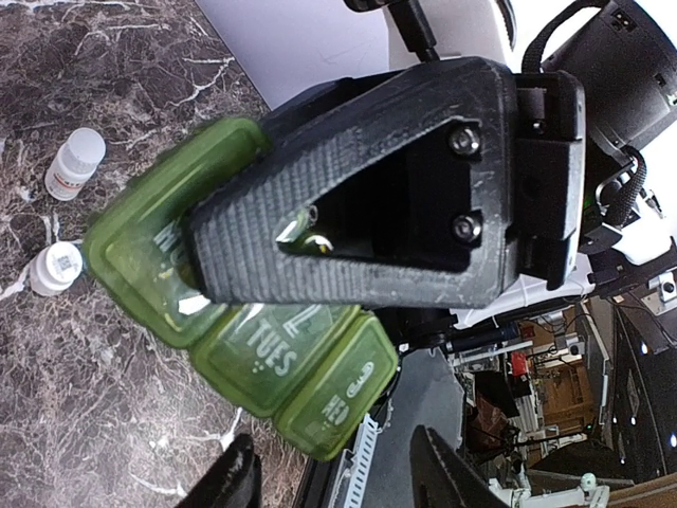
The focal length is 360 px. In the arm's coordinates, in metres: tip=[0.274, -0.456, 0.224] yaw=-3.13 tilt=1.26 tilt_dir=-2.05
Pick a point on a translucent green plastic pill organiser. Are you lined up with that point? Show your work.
Translucent green plastic pill organiser: pixel (309, 367)
Where the gripper would land, going straight down: (335, 447)
Offset right in the picture ≈ -0.022 m
Offset up in the picture ≈ 0.018 m
Picture right, in the arm's axes = (cos(yaw), sin(yaw)) = (cos(-3.13), sin(-3.13)) = (-1.000, -0.012)
Picture up, in the arm's axes = (-sin(yaw), cos(yaw)) = (0.012, -1.000)
Move = offset right × picture right + offset up × picture up = -0.022 × (-1.000, -0.012) + 0.018 × (0.012, -1.000) = (0.022, -0.018) m
Goal = tip + move = (0.274, -0.456) + (0.022, -0.018) = (0.296, -0.474) m
Length of the move = √(0.022² + (-0.018)²) = 0.028 m
Lined up (within 0.02 m)? 0.028 ≥ 0.02, so no
